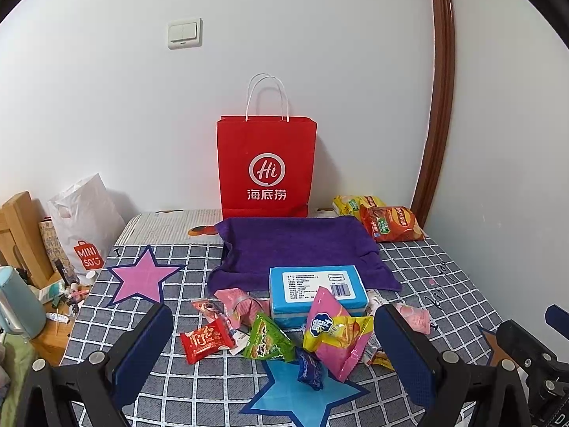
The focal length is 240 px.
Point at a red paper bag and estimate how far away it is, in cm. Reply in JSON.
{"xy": [267, 170], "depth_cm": 55.2}
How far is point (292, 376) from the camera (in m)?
0.299
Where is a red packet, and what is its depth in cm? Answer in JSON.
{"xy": [206, 340], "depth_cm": 32.6}
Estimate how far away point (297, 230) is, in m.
0.600
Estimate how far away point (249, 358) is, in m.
0.325
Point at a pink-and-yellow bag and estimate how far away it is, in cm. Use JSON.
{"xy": [335, 331], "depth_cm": 30.2}
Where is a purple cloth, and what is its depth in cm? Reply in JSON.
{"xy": [298, 249], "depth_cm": 55.2}
